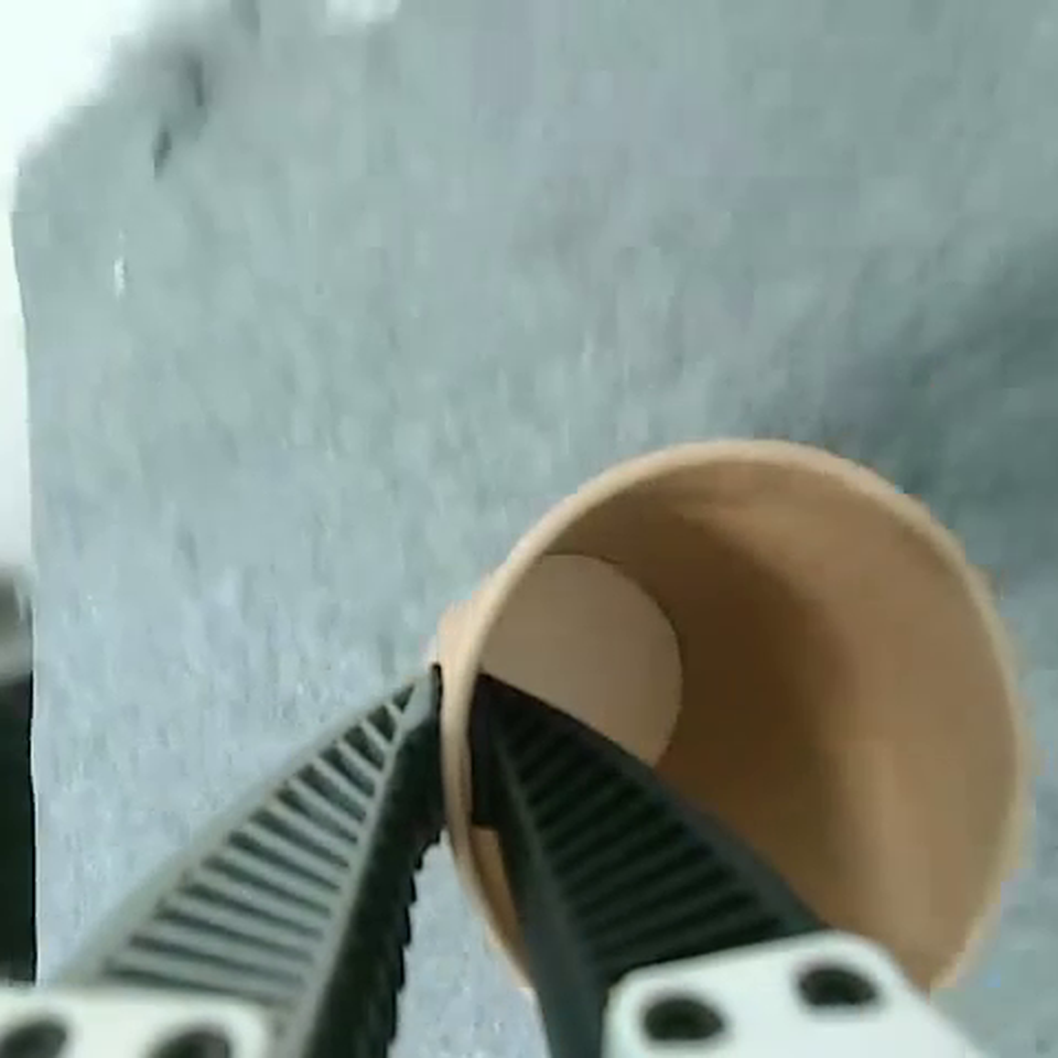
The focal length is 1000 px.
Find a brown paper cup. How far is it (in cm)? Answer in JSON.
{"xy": [829, 671], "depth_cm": 16.2}
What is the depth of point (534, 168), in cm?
30.6
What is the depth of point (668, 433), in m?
0.272
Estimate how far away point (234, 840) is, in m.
0.096
